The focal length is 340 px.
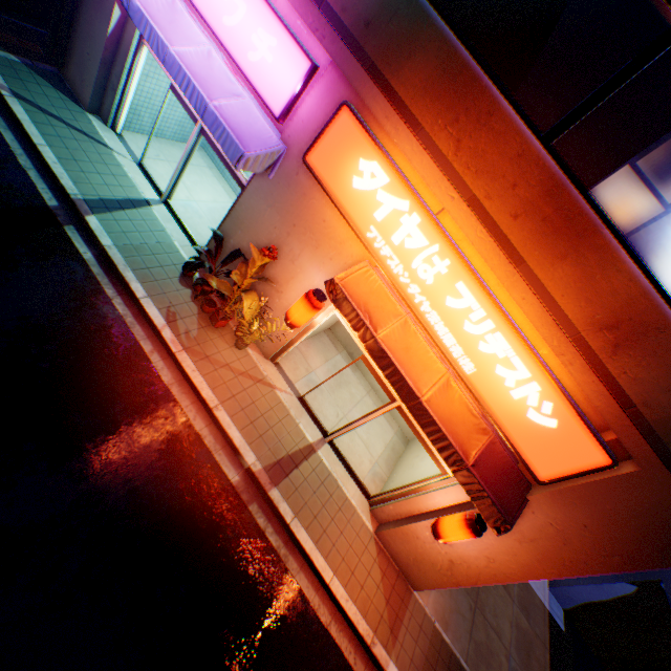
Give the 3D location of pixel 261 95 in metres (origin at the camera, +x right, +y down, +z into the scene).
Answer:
(-1.37, -4.45, 6.23)

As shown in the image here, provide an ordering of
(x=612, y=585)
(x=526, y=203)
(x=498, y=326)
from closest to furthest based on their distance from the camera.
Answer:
1. (x=526, y=203)
2. (x=498, y=326)
3. (x=612, y=585)

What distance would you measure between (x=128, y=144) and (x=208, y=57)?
4.10 metres

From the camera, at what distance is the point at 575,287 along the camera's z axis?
462 cm

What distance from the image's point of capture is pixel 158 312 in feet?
23.4

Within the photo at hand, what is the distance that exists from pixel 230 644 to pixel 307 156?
8.22 metres

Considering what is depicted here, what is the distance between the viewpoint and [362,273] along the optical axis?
243 inches

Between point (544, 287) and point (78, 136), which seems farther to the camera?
point (78, 136)

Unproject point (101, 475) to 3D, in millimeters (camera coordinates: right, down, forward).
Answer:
(-3664, 2189, 5246)

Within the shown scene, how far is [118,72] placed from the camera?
8.15 meters

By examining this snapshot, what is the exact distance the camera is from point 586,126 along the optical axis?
15.0 ft

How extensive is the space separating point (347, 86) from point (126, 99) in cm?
645

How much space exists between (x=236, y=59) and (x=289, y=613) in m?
10.2

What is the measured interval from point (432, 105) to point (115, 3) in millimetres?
7599

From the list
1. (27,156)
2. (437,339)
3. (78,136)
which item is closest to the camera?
(437,339)

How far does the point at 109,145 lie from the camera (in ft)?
28.4

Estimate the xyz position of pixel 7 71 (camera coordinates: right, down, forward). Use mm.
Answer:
(-7557, -6082, 7738)

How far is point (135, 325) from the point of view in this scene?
22.5 feet

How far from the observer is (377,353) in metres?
5.80

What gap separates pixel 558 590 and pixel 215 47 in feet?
59.8

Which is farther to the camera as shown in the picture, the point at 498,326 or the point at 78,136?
the point at 78,136

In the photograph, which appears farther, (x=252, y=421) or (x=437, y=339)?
(x=252, y=421)

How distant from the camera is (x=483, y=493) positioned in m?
5.57
